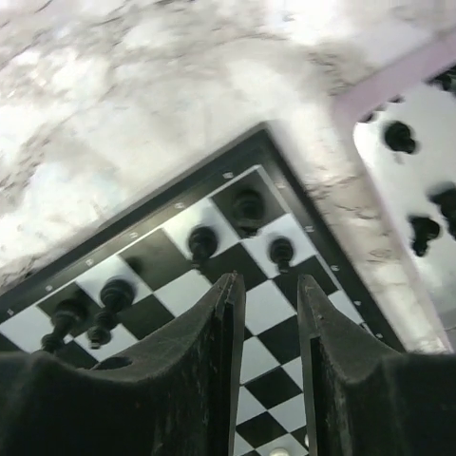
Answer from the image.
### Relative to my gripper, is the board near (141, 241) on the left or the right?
Left

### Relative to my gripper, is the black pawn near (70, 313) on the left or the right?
Left

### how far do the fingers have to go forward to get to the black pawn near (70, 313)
Approximately 36 mm

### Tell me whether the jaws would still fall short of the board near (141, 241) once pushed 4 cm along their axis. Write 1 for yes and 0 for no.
1

